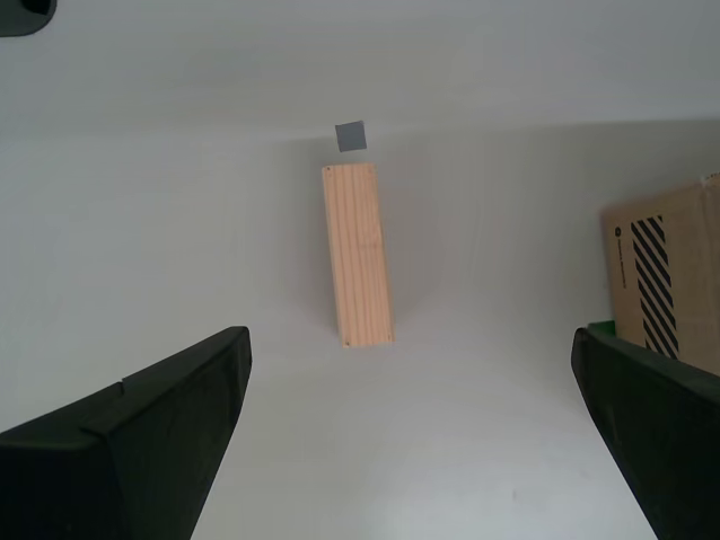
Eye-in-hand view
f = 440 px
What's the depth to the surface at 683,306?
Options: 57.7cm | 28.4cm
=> 28.4cm
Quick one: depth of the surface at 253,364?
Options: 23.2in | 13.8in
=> 13.8in
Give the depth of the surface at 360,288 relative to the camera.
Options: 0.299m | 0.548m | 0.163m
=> 0.299m
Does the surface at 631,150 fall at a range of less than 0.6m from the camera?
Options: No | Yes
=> Yes
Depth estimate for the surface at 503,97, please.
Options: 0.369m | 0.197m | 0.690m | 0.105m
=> 0.369m
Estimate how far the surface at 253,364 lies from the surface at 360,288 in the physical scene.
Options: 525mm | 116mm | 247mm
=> 116mm
